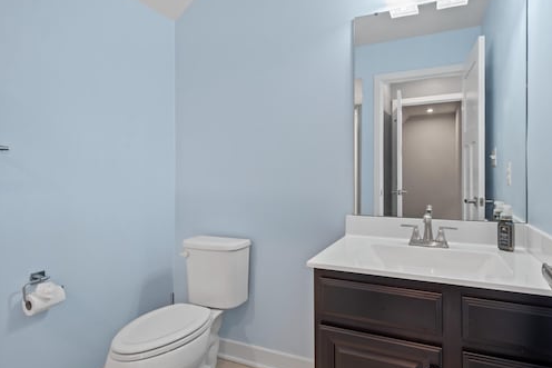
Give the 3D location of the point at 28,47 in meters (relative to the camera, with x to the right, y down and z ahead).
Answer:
(-1.12, -0.62, 1.57)

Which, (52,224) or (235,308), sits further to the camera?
(235,308)

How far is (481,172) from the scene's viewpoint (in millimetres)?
1445

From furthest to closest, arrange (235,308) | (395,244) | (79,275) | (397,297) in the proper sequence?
(235,308) → (79,275) → (395,244) → (397,297)

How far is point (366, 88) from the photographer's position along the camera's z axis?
1685 millimetres

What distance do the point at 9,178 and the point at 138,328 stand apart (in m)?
0.87

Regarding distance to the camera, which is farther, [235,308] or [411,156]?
[235,308]

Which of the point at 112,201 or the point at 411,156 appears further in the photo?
the point at 112,201

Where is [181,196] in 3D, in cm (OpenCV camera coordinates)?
(-63, 8, 230)

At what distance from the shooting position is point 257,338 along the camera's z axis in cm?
204

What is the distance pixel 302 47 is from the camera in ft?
5.97

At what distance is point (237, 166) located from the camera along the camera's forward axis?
2.06 metres

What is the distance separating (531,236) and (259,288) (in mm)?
1417

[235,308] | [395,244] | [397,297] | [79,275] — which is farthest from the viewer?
[235,308]

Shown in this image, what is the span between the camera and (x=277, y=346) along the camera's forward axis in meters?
1.98

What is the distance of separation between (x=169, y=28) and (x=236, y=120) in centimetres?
82

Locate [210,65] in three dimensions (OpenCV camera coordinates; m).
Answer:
(-0.41, -0.77, 2.13)

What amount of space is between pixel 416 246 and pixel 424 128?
0.57 m

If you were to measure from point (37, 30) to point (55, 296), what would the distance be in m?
1.22

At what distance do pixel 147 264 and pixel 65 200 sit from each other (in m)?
0.66

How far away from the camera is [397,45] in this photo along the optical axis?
1596mm

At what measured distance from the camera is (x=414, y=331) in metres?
1.09

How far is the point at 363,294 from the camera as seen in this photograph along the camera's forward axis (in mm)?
1171
